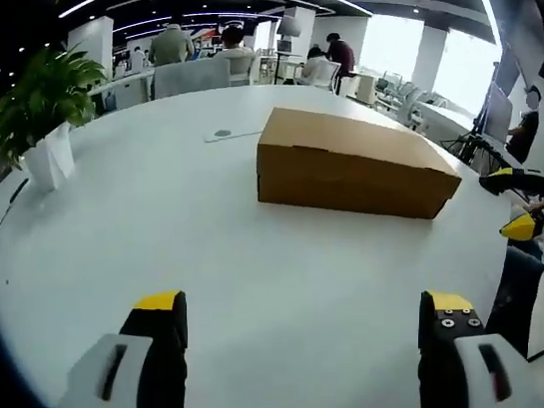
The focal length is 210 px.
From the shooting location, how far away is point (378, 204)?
10.85 inches

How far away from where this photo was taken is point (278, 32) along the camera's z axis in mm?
2653

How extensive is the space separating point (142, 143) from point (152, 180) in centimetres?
18.9

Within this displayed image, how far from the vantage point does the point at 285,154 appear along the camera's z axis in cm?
23.9

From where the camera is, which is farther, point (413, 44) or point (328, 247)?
point (413, 44)

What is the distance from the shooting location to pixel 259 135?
47.5 centimetres

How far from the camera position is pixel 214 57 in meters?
1.755

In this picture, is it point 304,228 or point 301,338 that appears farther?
point 304,228

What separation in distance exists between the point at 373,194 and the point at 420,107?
2.231 m

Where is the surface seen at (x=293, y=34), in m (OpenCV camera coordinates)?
(0.261, -2.929, 2.793)

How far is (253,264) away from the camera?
8.86 inches

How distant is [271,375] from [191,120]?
0.606 m

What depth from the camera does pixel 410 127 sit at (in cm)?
198.9

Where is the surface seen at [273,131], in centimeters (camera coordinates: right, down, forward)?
(0.1, -9.3, 26.2)

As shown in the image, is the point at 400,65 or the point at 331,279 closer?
the point at 331,279

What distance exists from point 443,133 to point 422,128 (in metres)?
0.379

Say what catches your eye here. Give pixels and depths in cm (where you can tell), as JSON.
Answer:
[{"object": "brown cardboard shoe box", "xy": [353, 164], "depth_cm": 23.5}, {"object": "potted green plant", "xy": [39, 110]}, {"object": "black cable", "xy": [4, 214]}, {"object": "white table", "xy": [169, 219], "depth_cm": 26.8}]

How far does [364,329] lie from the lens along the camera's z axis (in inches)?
6.58
